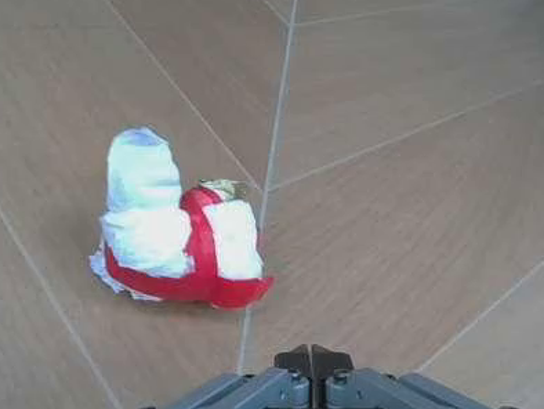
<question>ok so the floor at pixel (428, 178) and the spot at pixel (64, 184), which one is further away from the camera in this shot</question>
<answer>the floor at pixel (428, 178)</answer>
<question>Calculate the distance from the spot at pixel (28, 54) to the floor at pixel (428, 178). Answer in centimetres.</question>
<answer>29.2 cm</answer>
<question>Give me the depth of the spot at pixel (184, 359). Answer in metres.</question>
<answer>0.260 m</answer>
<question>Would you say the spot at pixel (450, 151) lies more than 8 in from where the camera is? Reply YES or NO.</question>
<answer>YES</answer>
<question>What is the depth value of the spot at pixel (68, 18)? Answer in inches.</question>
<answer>15.2 in</answer>
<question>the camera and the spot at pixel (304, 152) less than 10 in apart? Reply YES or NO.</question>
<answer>NO</answer>
